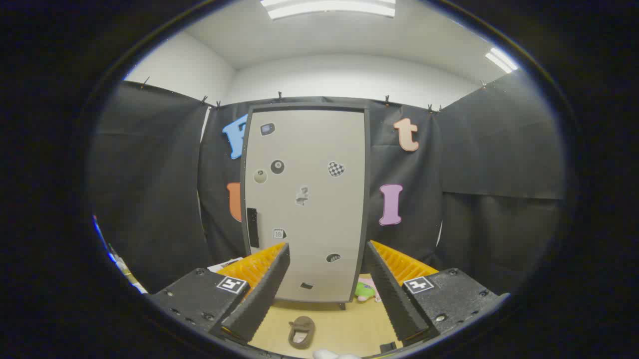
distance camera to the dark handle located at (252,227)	437 mm
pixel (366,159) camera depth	463 mm
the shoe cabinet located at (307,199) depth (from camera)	454 mm
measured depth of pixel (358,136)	465 mm
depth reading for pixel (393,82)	1070 mm
